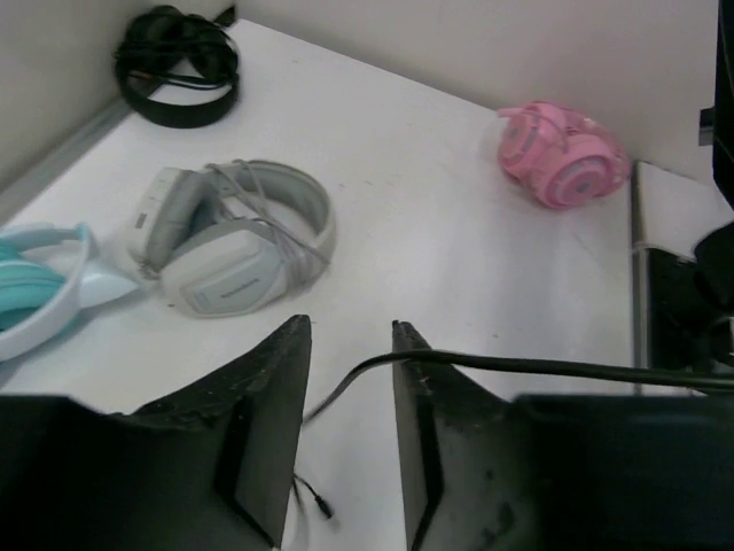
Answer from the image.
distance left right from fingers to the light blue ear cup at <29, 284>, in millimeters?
The off-center distance of the light blue ear cup at <29, 284> from the gripper centerline is 272 millimeters to the left.
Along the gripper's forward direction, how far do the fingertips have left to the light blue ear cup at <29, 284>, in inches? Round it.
For the fingertips to be even with the light blue ear cup at <29, 284>, the arm must advance 6 inches.
